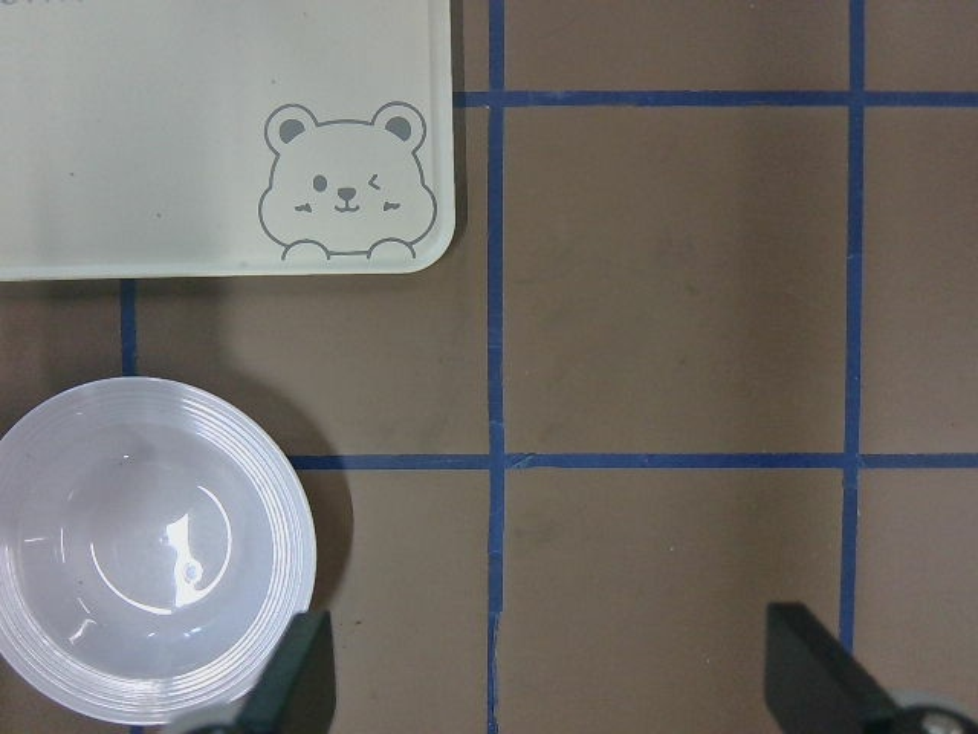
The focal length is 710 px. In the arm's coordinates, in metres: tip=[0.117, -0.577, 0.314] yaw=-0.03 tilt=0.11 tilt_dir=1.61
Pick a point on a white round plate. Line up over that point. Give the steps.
White round plate: at (158, 535)
Where the gripper would land: (516, 460)
Gap right in the picture ≈ -0.241 m
Gap up in the picture ≈ -0.046 m
Picture right, in the arm's axes = (cos(yaw), sin(yaw)) = (cos(-0.03), sin(-0.03)) = (1.000, -0.030)
Picture up, in the arm's axes = (-sin(yaw), cos(yaw)) = (0.030, 1.000)
Move = gap right × picture right + gap up × picture up = -0.241 × (1.000, -0.030) + (-0.046) × (0.030, 1.000) = (-0.242, -0.039) m
Target = tip + move = (0.117, -0.577) + (-0.242, -0.039) = (-0.125, -0.616) m
Distance to move = √((-0.242)² + (-0.039)²) = 0.245 m
Lined up already (within 0.02 m)? 0.245 ≥ 0.02, so no
